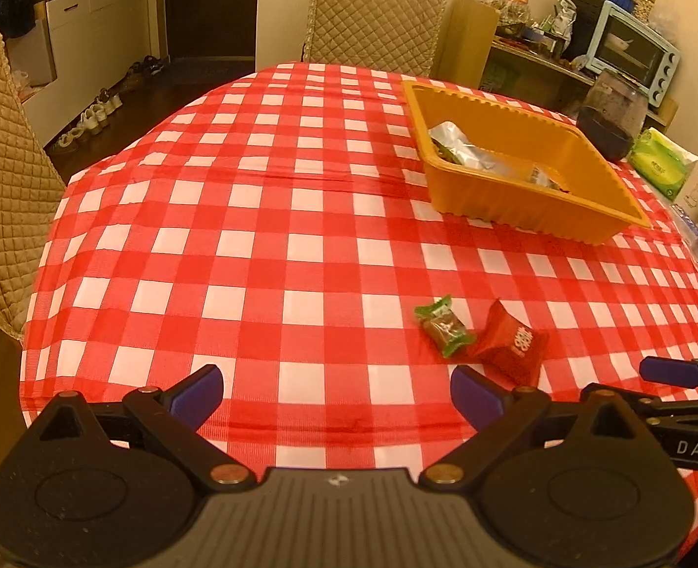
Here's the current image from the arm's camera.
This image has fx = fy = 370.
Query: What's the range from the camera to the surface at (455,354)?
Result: It's about 24.3 cm away.
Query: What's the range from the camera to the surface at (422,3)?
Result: It's about 90.0 cm away.
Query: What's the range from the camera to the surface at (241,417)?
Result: It's about 19.6 cm away.
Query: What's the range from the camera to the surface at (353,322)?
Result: It's about 24.9 cm away.
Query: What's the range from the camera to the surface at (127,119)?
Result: It's about 182.3 cm away.
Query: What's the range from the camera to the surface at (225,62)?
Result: It's about 247.7 cm away.
